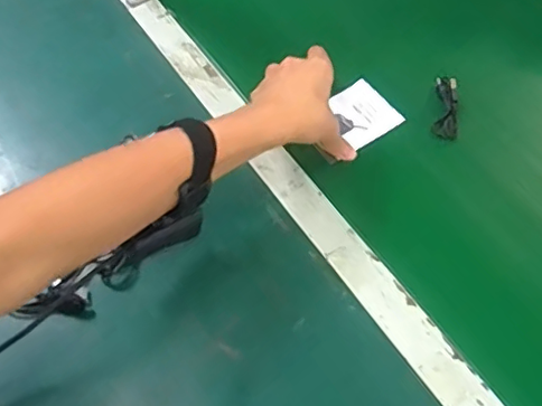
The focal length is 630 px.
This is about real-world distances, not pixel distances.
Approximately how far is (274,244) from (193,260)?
0.076 metres

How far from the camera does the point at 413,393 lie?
1.667 feet

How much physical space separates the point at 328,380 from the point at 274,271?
0.103 metres

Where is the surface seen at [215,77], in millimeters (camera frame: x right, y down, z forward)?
(-61, -138, 678)

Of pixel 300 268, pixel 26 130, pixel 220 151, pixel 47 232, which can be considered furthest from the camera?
pixel 26 130

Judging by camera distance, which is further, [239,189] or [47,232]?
[239,189]

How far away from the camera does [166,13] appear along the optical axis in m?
0.732

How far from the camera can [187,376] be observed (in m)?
0.505

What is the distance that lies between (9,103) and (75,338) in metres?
0.272

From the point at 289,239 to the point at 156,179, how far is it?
178 millimetres

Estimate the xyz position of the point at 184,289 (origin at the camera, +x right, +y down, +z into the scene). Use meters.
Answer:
(-0.075, 0.074, 0.542)

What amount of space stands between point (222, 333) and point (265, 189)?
0.148 meters

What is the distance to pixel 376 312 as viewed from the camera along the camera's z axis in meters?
0.543

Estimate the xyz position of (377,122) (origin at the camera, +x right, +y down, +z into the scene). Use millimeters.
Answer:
(111, -85, 660)

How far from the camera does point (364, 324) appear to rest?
53.8cm

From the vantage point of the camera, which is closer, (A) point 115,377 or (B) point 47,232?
(B) point 47,232

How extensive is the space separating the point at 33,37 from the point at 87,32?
0.063 metres

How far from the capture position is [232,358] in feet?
1.684

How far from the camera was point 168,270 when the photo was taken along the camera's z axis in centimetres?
54.8

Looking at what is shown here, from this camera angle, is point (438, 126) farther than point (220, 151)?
Yes

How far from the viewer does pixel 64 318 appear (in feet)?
1.689

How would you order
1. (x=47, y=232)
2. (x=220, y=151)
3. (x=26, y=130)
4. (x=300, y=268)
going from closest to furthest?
(x=47, y=232) < (x=220, y=151) < (x=300, y=268) < (x=26, y=130)

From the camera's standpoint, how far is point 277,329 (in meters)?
0.528
